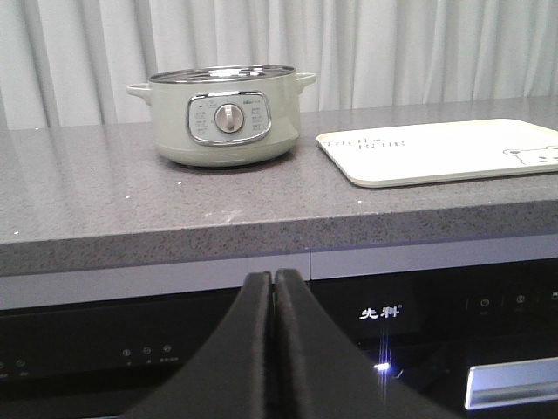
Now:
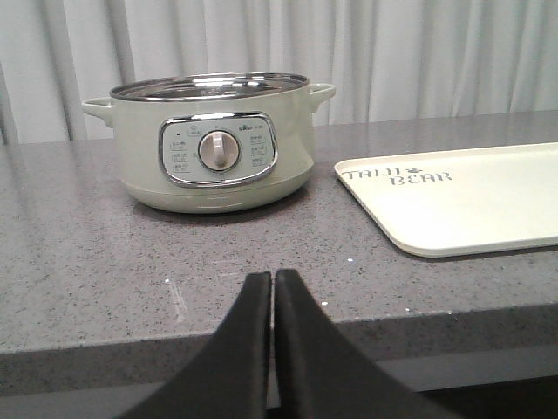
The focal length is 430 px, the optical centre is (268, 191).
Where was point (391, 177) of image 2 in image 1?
[360, 144]
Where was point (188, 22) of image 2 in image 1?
[201, 25]
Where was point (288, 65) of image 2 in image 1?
[284, 61]
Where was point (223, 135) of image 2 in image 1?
[232, 107]
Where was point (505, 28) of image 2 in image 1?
[467, 28]
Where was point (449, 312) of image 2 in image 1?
[377, 213]
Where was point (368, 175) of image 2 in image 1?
[342, 143]
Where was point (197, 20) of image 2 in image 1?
[209, 23]
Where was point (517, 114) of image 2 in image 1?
[478, 101]
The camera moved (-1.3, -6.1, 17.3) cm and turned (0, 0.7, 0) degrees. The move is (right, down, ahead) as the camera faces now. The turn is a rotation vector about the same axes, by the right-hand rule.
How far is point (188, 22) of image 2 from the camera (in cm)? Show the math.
Match in image 1: (201, 25)
Lens distortion: small
Without the rotation = (201, 25) rotated by (0, -0.7, 0) degrees = (196, 25)
Parallax in x = 196 - 188 = 8 px, too small to triangulate
Estimated depth ≈ 83.8 cm
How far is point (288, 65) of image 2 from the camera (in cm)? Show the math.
Match in image 1: (284, 61)
Lens distortion: small
Without the rotation = (284, 61) rotated by (0, -0.7, 0) degrees = (279, 61)
Parallax in x = 279 - 288 = -9 px, too small to triangulate
Estimated depth ≈ 85.7 cm
